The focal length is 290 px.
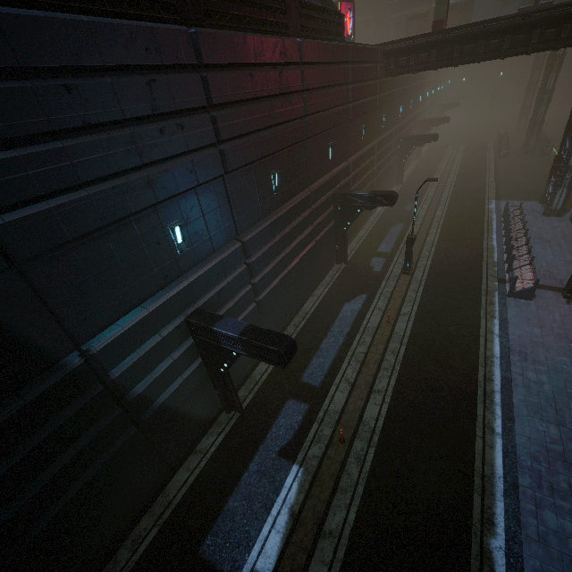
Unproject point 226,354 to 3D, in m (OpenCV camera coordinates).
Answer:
(-1.89, 2.17, 9.09)

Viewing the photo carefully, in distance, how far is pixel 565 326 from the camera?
12672 mm

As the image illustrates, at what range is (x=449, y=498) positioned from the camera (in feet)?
26.9

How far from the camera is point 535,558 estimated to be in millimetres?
7008

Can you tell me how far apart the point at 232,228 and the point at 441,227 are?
60.6ft

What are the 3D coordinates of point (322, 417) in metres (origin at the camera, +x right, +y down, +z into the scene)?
(1.36, 4.95, 10.74)

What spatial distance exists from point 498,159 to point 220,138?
1561 inches

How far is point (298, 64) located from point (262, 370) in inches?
516

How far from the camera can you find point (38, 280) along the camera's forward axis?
18.6ft

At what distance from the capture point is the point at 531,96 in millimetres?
42219

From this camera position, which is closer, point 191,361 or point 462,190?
point 191,361

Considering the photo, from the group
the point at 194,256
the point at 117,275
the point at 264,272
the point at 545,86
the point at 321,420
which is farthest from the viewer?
the point at 545,86

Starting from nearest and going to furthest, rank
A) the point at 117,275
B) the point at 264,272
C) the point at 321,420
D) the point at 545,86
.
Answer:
the point at 117,275
the point at 321,420
the point at 264,272
the point at 545,86

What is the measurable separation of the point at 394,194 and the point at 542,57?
46.8 meters

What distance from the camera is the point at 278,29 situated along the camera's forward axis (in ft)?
36.3

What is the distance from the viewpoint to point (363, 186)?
22.0m

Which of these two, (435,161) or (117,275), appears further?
(435,161)

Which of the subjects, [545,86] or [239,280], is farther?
[545,86]

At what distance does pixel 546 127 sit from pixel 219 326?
63217mm

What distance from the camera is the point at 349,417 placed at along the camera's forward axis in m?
10.6

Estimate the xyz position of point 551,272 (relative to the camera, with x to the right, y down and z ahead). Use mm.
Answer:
(14781, -770, 15898)

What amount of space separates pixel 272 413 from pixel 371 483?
412 cm

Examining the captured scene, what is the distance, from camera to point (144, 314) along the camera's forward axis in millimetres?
7625
